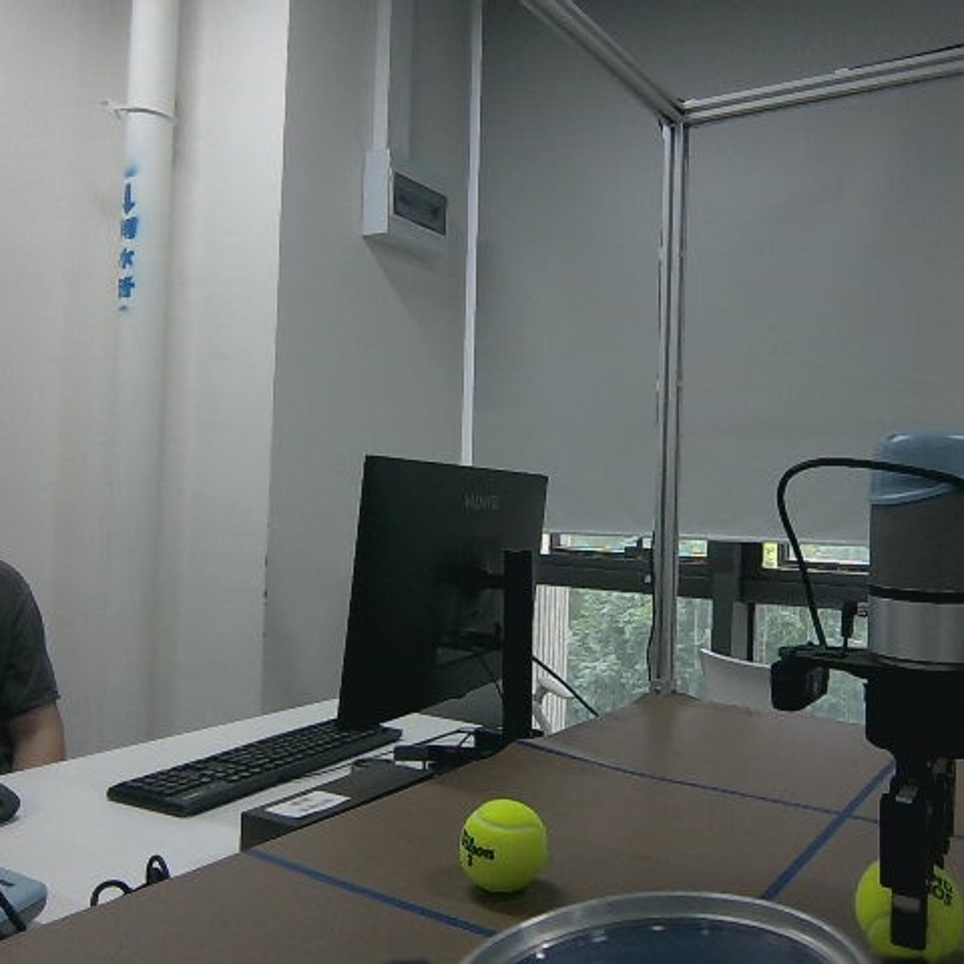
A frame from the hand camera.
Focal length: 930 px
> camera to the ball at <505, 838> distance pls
70.6 centimeters
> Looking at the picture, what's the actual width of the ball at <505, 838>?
6.6 centimeters
